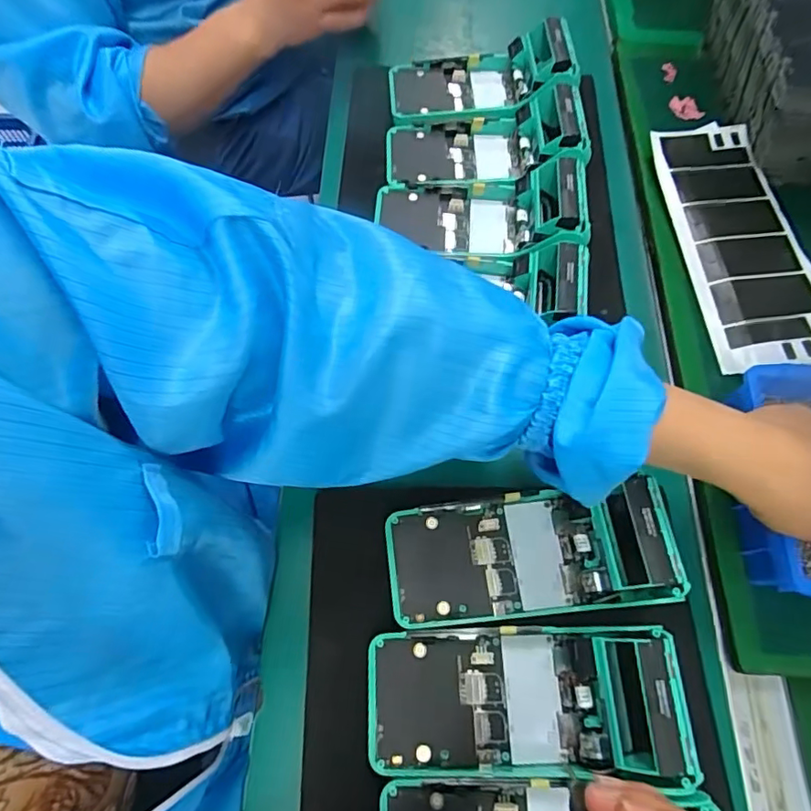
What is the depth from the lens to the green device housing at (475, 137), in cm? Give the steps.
Opposite edges: (386, 175), (585, 114)
Actual size across the view: about 19.0 cm
Size in the image = sqrt((585 - 386)^2 + (175 - 114)^2) = 208 px
Focal length: about 530 px
Distance = focal length * actual size / size in the image = 530 * 19.0 / 208 = 48.4 cm
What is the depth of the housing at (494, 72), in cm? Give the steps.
Opposite edges: (390, 111), (575, 51)
Actual size across the view: about 18.3 cm
Size in the image = sqrt((575 - 390)^2 + (111 - 51)^2) = 194 px
Distance = focal length * actual size / size in the image = 530 * 18.3 / 194 = 50.0 cm
